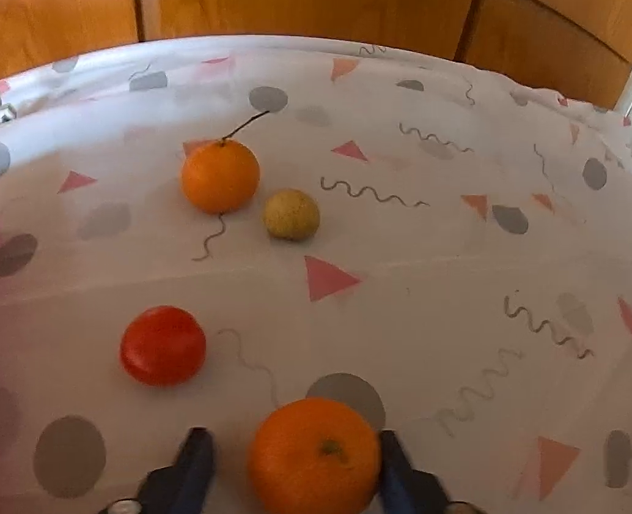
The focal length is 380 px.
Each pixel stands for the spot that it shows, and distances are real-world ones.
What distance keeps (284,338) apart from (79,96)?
0.33m

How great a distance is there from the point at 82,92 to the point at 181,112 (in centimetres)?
14.5

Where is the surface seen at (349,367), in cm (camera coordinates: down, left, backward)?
(4.3, -1.4, -14.4)

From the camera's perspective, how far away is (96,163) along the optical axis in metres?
0.22

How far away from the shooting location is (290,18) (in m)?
0.38

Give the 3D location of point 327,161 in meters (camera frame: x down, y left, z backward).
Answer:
(-0.065, -0.008, -0.251)

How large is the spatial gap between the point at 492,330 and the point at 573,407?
0.06m

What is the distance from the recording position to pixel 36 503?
82mm

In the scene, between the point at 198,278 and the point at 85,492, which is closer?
the point at 85,492

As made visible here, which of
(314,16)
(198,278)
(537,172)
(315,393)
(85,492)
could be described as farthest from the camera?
(314,16)

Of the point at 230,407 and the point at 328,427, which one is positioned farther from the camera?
the point at 230,407

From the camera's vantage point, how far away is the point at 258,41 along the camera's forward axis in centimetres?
36.7

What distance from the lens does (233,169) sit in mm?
184

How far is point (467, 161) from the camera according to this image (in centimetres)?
29.0

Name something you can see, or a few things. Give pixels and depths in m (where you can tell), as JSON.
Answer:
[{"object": "small yellow-green fruit", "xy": [290, 215], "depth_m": 0.180}, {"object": "thin stem", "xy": [247, 123]}, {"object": "bench", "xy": [416, 292], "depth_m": 0.179}, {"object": "red tomato-like fruit", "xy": [163, 346], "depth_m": 0.117}]

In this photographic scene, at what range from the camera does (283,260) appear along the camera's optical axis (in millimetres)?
180

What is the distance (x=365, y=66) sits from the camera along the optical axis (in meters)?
0.31

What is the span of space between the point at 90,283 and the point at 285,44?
343 millimetres
